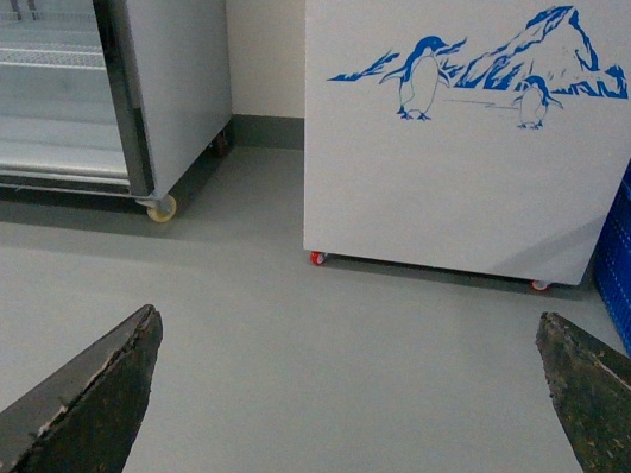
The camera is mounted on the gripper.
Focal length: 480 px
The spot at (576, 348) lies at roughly 0.088 m from the camera.
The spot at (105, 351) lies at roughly 0.081 m from the camera.
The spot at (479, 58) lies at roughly 0.658 m from the camera.
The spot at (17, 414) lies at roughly 0.067 m from the camera.
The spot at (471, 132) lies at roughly 0.709 m from the camera.
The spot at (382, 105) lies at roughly 0.712 m from the camera.
